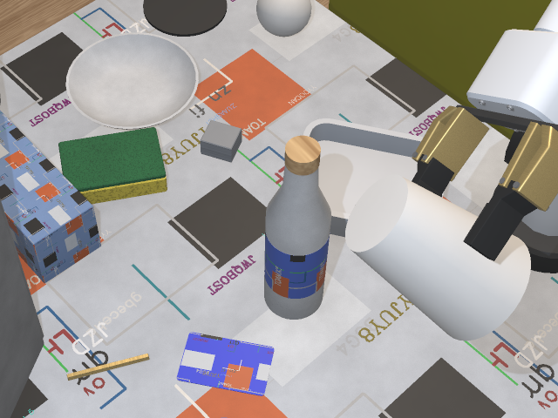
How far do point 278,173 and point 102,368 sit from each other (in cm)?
29.8

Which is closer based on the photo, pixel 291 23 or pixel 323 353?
pixel 323 353

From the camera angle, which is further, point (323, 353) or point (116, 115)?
point (116, 115)

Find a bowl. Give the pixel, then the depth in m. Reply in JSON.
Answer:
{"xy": [132, 80], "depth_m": 1.229}

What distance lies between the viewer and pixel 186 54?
1223 millimetres

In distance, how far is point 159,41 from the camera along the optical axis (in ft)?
4.066

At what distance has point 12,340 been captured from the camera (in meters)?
0.937

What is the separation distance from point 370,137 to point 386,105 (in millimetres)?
76

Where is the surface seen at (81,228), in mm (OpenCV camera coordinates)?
(-197, 20, 1047)

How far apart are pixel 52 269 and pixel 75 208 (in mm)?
72

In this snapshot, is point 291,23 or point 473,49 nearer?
point 291,23

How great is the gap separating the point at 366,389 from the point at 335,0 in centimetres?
89.5

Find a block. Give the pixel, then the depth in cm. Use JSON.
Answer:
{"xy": [221, 141], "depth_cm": 115.0}

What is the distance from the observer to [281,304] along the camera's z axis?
1029mm

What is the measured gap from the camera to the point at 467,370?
1.017 m

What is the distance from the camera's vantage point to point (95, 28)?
1.285 metres

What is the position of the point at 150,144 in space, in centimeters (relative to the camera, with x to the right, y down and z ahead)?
(-13.9, -6.9, 113.6)

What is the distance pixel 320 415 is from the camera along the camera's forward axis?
38.80 inches

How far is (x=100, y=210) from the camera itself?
3.679 feet
